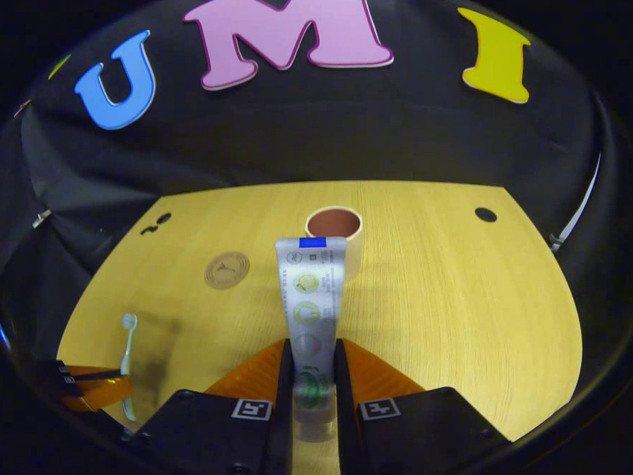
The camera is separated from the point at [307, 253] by 10.7 centimetres.
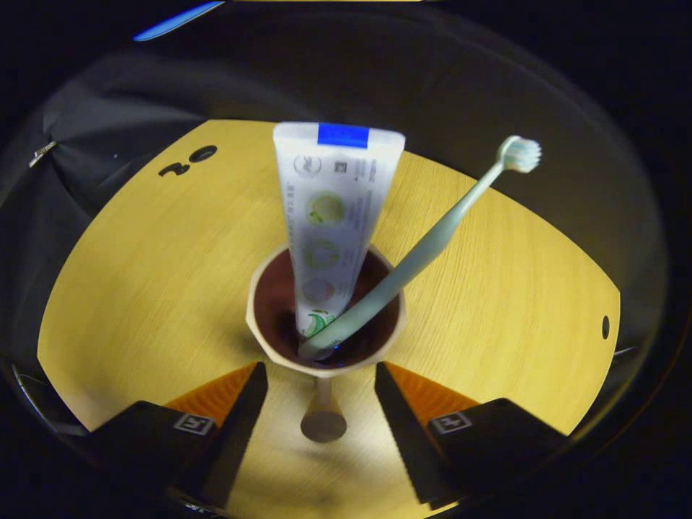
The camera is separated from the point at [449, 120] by 27.5 centimetres.
